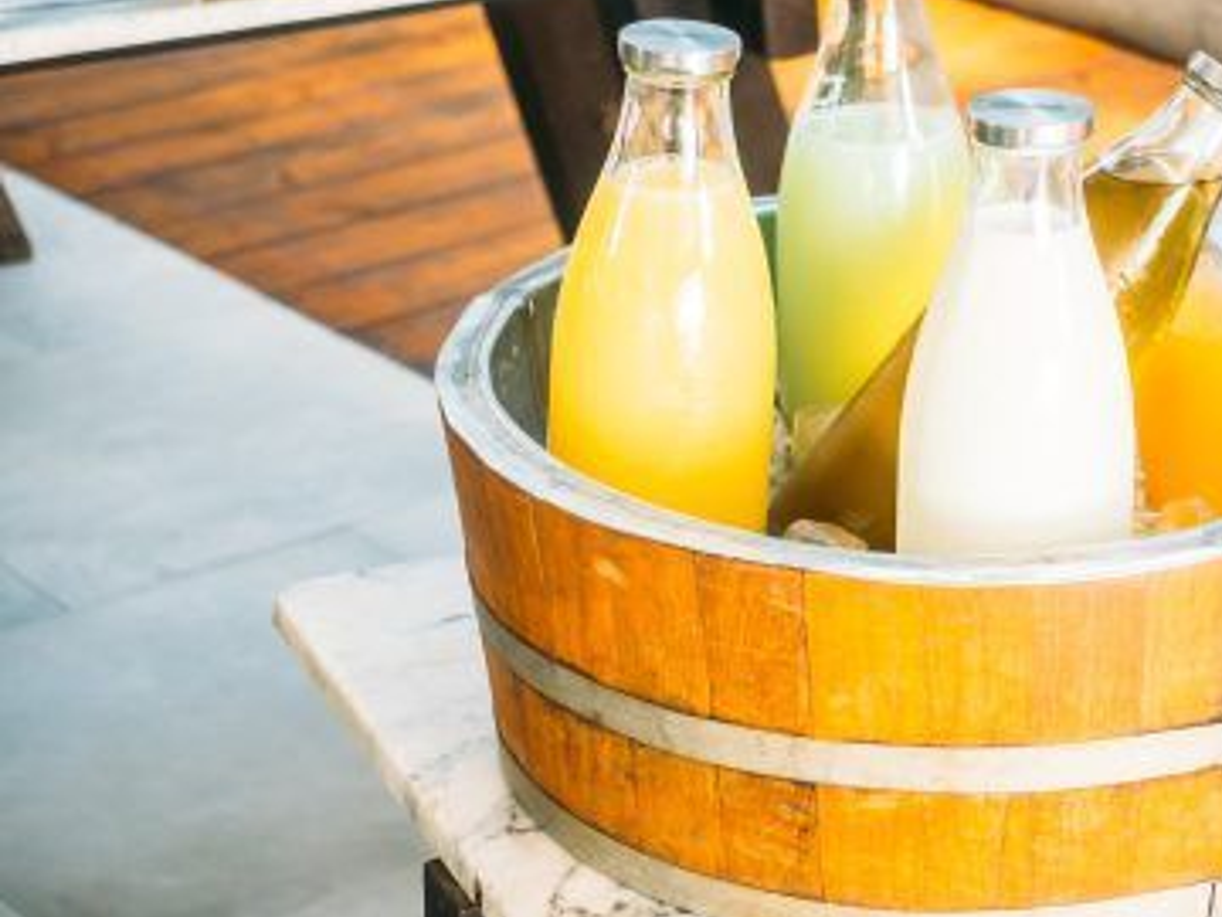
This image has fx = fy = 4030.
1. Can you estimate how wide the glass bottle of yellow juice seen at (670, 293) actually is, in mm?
roughly 77 mm
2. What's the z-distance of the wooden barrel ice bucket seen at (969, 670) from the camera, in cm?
roughly 142.1 cm
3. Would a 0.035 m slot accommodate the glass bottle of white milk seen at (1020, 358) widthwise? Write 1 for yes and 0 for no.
0
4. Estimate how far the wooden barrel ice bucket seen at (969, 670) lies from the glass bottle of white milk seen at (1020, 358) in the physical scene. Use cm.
roughly 12.6 cm
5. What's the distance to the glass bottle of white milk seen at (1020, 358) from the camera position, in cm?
roughly 147.6 cm
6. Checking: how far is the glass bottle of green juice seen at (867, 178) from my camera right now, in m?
roughly 1.636 m
